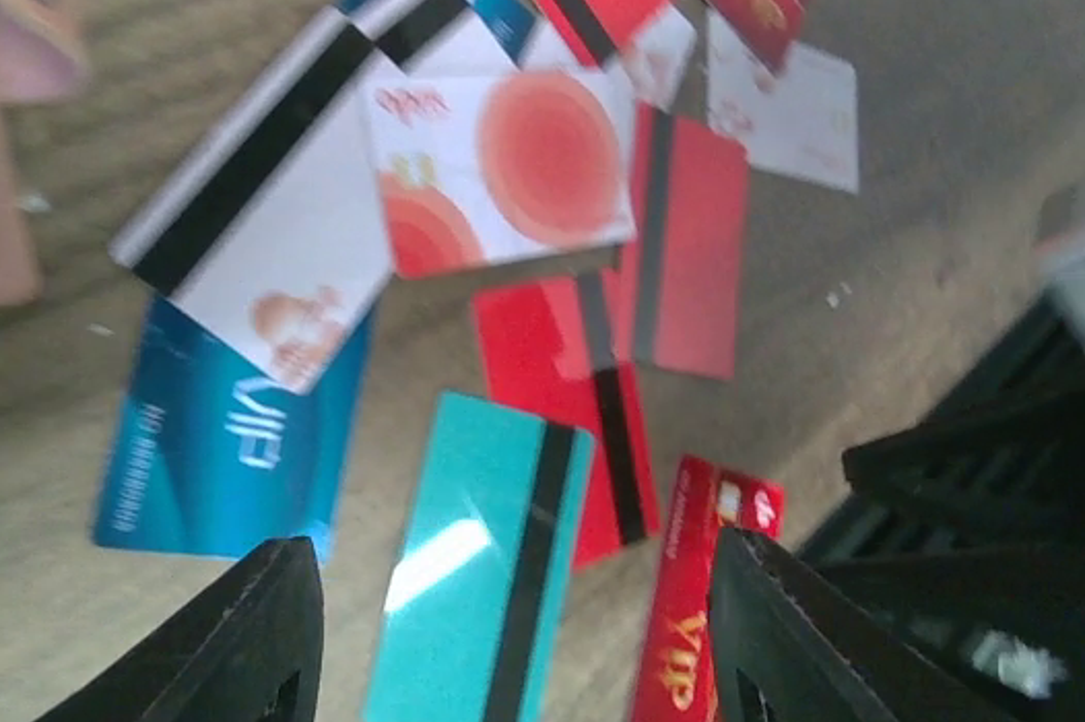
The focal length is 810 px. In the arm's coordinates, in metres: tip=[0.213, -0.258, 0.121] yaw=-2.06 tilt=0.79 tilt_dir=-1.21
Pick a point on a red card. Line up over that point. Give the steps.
Red card: at (547, 347)
Where the gripper would land: (250, 490)
Gap right in the image ≈ 0.085 m
Gap up in the image ≈ 0.035 m
Image right, in the arm's axes = (cos(yaw), sin(yaw)) = (cos(-2.06), sin(-2.06)) = (-0.470, -0.883)
Image up, in the arm's axes = (-sin(yaw), cos(yaw)) = (0.883, -0.470)
Move = gap right · image right + gap up · image up = 0.085 · (-0.470, -0.883) + 0.035 · (0.883, -0.470) = (-0.009, -0.092) m
New position = tip + move = (0.213, -0.258) + (-0.009, -0.092) = (0.204, -0.350) m
Distance to move = √((-0.009)² + (-0.092)²) = 0.092 m
Lined up already (within 0.02 m)? 0.092 ≥ 0.02, so no
